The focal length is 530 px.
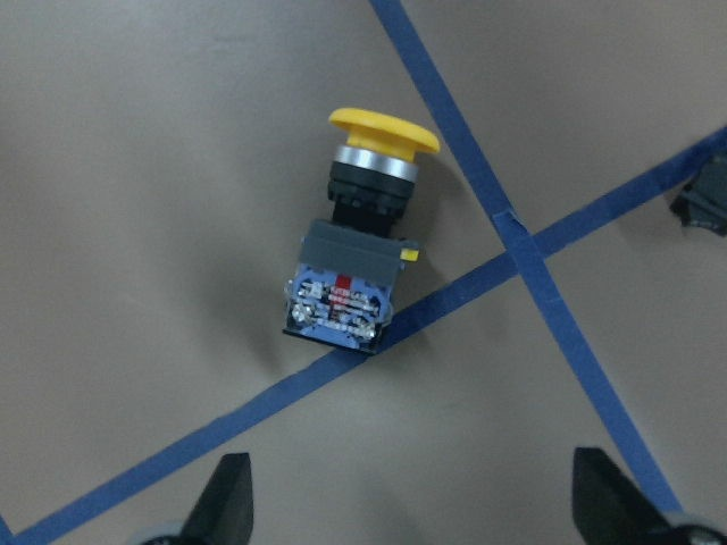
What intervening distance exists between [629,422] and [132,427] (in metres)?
0.20

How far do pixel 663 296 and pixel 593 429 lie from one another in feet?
0.19

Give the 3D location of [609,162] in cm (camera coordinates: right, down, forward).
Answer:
(9.1, -4.1, 19.7)

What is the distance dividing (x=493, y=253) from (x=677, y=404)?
0.305ft

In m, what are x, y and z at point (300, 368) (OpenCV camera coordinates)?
(-0.027, 0.038, 0.207)

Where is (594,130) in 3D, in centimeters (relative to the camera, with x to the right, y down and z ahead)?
(8.5, -5.3, 19.7)

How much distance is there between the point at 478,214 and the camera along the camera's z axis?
200mm

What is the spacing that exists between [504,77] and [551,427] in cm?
13.6

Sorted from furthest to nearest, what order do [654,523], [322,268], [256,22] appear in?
[256,22], [322,268], [654,523]

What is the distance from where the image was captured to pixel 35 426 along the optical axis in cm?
21.3

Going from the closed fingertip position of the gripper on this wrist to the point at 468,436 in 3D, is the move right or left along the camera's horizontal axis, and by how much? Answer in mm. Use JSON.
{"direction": "right", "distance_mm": 28}

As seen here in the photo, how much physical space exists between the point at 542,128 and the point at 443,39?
1.97 inches

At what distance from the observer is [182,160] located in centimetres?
20.3

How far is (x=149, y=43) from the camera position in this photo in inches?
7.89

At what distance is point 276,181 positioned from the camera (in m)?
0.20

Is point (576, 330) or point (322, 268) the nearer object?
point (322, 268)

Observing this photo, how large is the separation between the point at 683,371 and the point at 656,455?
0.114 feet

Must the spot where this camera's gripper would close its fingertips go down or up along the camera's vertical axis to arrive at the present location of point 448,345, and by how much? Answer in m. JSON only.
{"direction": "up", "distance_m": 0.030}

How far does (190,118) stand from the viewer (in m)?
0.20

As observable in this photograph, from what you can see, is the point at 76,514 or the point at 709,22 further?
the point at 76,514

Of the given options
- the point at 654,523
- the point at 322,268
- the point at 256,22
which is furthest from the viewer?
the point at 256,22

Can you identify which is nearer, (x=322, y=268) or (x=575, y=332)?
(x=322, y=268)

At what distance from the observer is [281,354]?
20.7cm

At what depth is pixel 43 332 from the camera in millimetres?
210

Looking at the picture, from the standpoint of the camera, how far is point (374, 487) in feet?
0.69

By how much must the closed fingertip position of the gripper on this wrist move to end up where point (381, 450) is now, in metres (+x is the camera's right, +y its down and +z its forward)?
(-0.007, 0.012, 0.048)

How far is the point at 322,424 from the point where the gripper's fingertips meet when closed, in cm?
5.7
